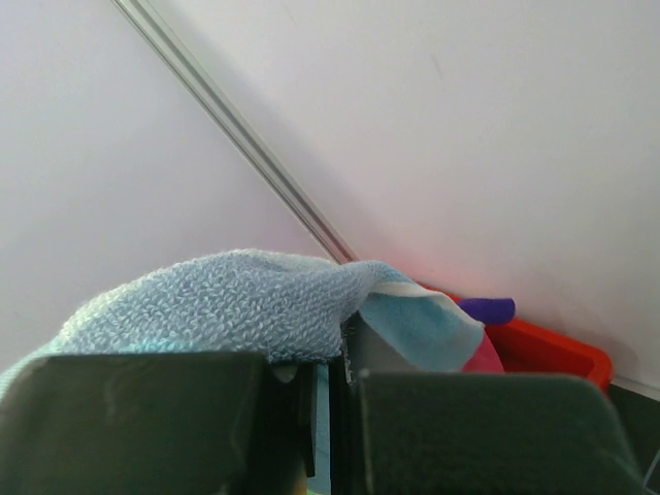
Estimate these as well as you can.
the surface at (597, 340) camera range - 41.5 centimetres
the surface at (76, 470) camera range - 2.9 centimetres
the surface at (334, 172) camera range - 54.4 centimetres
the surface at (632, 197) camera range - 26.8 centimetres
